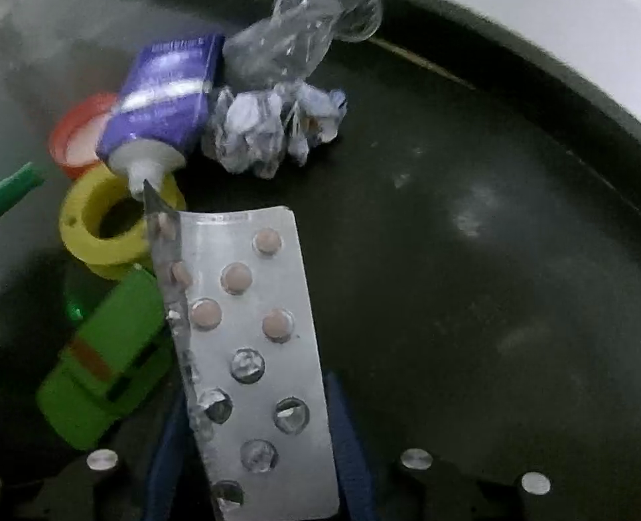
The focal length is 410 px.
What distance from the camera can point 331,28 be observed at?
7.02 inches

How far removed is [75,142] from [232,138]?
97 mm

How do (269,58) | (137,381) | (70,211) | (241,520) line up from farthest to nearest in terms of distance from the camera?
1. (269,58)
2. (70,211)
3. (137,381)
4. (241,520)

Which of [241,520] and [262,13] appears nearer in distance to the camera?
[241,520]

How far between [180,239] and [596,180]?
227 mm

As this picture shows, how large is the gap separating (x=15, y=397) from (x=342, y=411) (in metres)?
0.152

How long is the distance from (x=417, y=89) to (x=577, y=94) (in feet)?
0.306

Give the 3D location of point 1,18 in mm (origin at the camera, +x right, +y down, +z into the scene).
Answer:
(-321, -270, 274)

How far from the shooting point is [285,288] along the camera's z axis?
11.6cm

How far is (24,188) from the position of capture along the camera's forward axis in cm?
14.3

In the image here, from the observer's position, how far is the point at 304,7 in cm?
17.5

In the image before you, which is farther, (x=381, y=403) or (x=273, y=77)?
(x=273, y=77)

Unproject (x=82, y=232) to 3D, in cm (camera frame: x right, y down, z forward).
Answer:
(-10.1, -1.3, 15.4)

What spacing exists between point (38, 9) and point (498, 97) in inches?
15.90

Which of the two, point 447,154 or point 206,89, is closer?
point 206,89

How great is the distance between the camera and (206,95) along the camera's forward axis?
0.164m

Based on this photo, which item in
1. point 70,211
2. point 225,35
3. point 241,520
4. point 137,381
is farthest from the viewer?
point 225,35

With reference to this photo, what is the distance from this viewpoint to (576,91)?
6.84 inches

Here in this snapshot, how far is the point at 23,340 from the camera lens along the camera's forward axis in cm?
15.1

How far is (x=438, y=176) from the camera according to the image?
0.628 feet

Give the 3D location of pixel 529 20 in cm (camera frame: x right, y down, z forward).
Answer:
(11.8, -13.0, 17.3)

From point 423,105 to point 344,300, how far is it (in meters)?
0.121

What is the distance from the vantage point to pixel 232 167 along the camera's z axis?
0.169 meters
